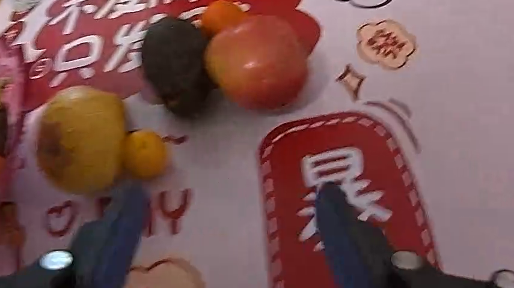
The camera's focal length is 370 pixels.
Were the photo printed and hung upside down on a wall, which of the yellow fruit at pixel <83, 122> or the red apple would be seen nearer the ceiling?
the yellow fruit
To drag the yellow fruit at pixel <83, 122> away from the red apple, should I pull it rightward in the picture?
no
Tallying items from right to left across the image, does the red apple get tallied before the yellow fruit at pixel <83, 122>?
yes
